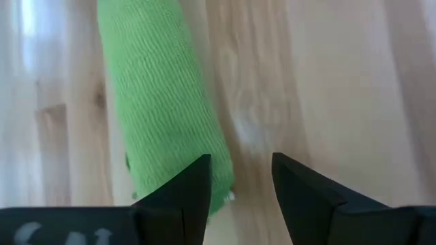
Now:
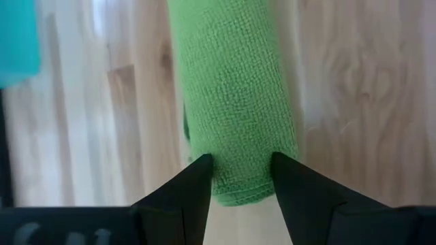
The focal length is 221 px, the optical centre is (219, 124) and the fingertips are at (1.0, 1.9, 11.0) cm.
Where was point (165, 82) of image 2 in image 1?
[98, 119]
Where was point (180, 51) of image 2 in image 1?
[116, 85]
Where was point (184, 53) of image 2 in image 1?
[120, 86]
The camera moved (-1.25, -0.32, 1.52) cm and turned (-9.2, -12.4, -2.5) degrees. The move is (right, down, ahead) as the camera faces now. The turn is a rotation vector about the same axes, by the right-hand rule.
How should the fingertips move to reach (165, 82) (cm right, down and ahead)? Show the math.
Match in image 1: (98, 119)
Lens distortion: small
Corrected for the turn = (98, 119) rotated by (9.2, 12.4, 2.5) degrees = (154, 81)
Parallax in x = 154 − 165 = -11 px
Pixels from centre = 154 − 219 = -65 px
Depth = (focal length × move right − pixels from centre × move ahead) ÷ parallax = (221 × (-1.25) − (-65) × 1.52) ÷ (-11) = (-276.25 − (-98.8)) ÷ (-11) = -177.45 ÷ (-11) = 16.1 cm
Right of the camera = (x − centre x) × depth ÷ focal length = (165 − 219) × 16.1 ÷ 221 = -3.9 cm
Down from the camera = (y − centre y) × depth ÷ focal length = (82 − 124) × 16.1 ÷ 221 = -3.1 cm
Offset = (right, down, depth) − fingertips = (-3.9, -3.1, 16.1) − (1.0, 1.9, 11.0) = (-4.9, -5.0, 5.1) cm
Between the fingers? no
